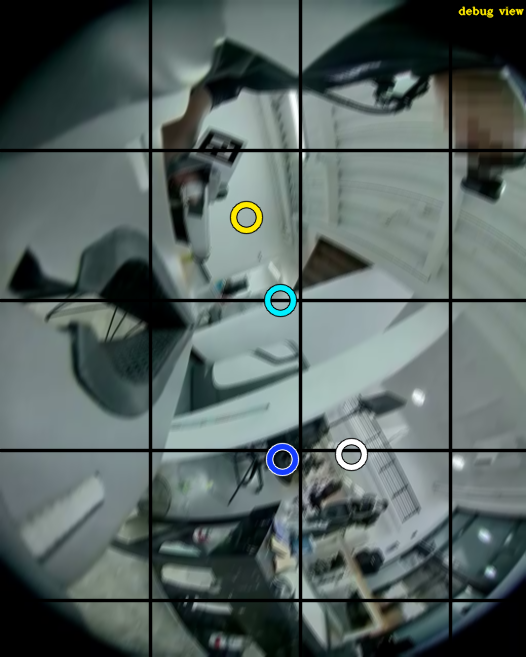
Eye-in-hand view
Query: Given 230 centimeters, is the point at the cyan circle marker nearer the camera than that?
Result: yes
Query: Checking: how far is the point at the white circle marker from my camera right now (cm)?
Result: Roughly 445 centimeters from the viewpoint.
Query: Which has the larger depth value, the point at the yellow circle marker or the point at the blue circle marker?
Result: It's the point at the yellow circle marker.
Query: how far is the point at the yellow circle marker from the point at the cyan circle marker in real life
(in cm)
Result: Best guess: 278 centimeters.
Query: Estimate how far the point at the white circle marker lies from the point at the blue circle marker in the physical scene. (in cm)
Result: About 515 centimeters apart.
